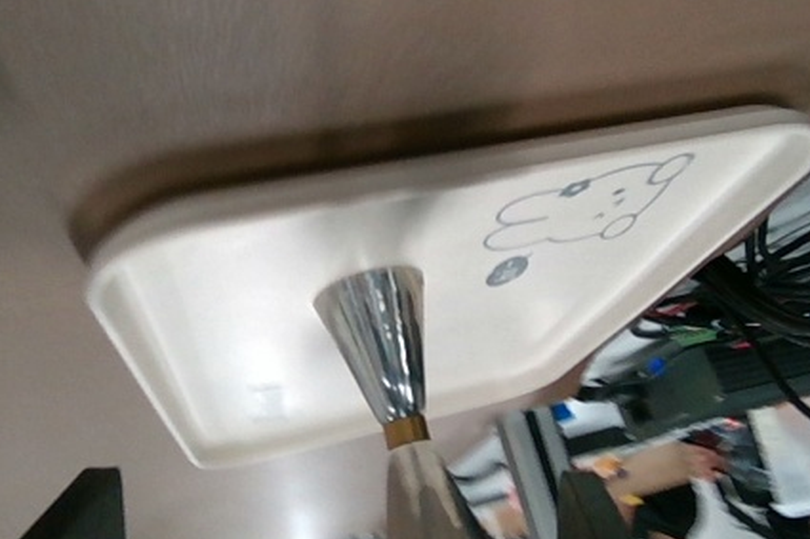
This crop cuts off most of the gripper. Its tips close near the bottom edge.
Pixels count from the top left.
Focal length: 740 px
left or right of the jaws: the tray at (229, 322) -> left
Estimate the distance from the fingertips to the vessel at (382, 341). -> 8.5 cm
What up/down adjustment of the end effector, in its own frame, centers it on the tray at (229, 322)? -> 2.3 cm up
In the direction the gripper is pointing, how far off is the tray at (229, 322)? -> 9.5 cm
